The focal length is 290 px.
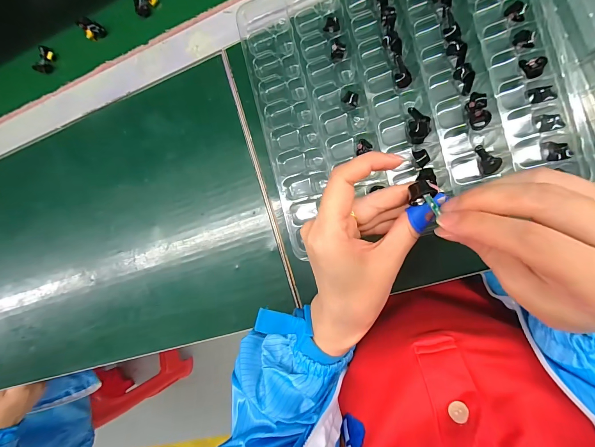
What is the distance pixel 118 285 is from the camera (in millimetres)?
354

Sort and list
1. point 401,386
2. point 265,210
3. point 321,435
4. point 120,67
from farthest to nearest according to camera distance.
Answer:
point 120,67 > point 265,210 > point 401,386 > point 321,435

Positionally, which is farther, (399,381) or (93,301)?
(93,301)

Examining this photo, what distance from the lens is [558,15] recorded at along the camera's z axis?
244 millimetres

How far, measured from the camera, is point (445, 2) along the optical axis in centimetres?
24.8

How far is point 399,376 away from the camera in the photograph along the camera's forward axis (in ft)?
0.674

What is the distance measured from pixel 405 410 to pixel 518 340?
0.093 metres

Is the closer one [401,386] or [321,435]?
[321,435]

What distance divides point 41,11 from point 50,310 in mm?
791

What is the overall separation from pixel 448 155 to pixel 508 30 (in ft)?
0.381

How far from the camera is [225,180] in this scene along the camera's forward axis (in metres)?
0.321

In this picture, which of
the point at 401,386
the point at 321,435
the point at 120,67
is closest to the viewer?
the point at 321,435

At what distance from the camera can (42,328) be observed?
0.384 m

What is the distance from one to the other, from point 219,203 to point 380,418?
244 millimetres

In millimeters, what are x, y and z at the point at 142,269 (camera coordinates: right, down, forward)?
(-185, 54, 349)

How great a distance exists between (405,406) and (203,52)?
0.379 metres

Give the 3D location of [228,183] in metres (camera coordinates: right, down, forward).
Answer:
(-0.076, -0.044, 0.318)

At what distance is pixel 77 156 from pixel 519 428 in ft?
1.585

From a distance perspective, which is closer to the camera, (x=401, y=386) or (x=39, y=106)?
(x=401, y=386)

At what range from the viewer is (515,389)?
0.586 ft

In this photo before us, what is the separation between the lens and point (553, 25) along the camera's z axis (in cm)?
24.7

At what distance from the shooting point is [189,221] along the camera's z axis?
1.099ft

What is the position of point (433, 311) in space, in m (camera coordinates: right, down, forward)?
(0.126, 0.081, 0.269)
